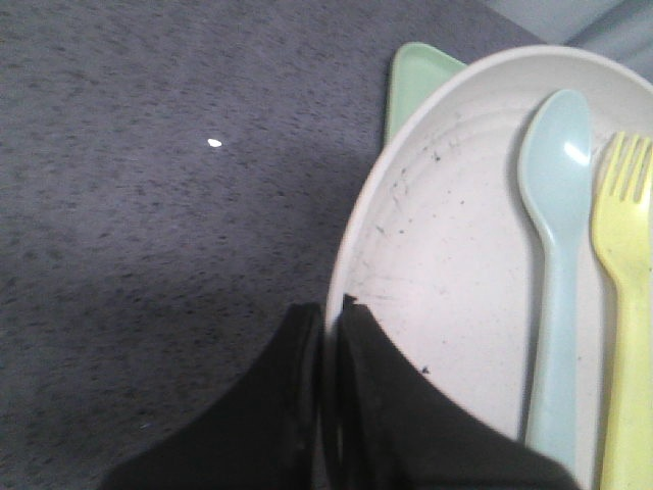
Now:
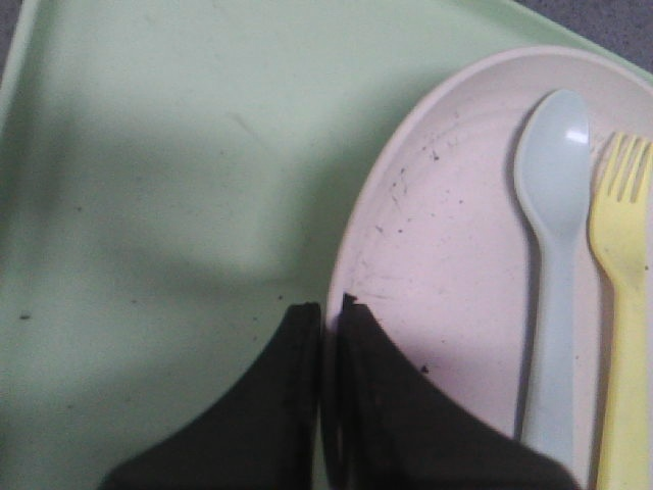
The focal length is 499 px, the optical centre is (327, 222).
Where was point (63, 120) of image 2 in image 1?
hidden
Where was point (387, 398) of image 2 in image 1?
on the gripper
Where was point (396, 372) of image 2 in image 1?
on the gripper
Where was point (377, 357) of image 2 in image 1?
on the gripper
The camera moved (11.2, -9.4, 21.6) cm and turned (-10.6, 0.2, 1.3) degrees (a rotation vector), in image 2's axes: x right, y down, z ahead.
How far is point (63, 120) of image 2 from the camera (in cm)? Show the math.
Match in image 1: hidden, so can't triangulate
Depth ≈ 13.0 cm
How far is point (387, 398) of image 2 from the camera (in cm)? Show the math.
Match in image 1: it moves with the camera, so can't triangulate
Depth ≈ 7.7 cm
